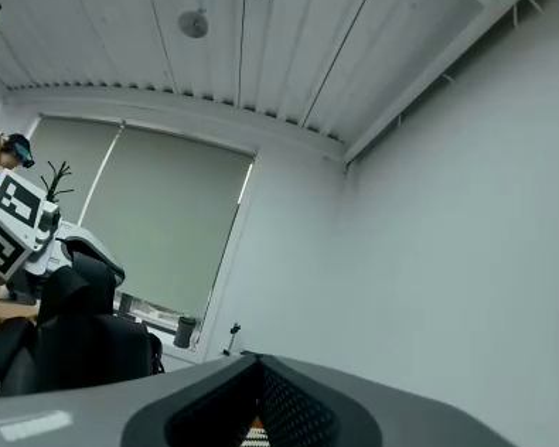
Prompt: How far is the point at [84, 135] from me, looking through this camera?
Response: 2.150 metres

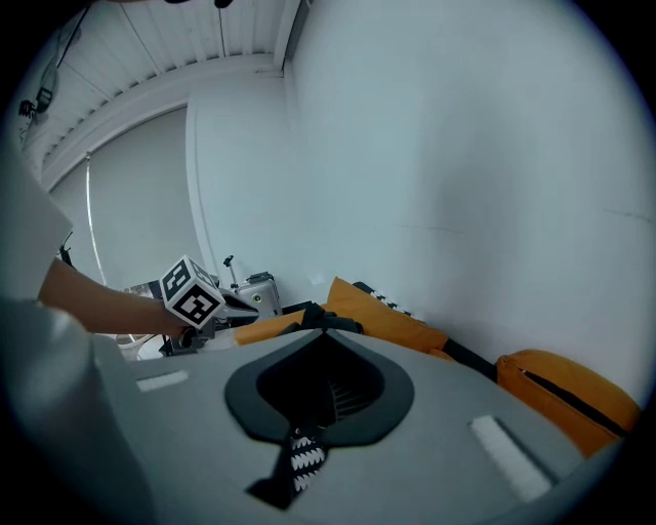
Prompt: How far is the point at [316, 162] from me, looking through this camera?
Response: 0.968 metres

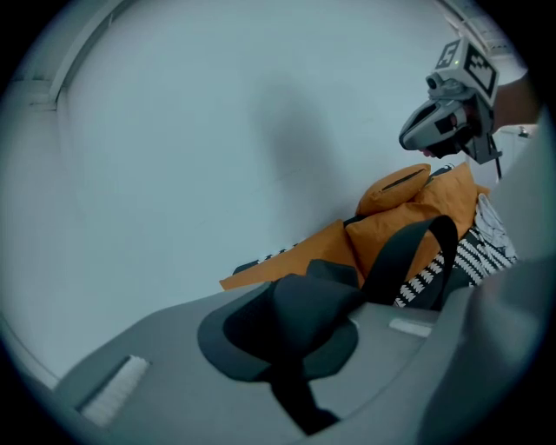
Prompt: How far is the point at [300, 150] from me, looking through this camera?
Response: 0.443 metres

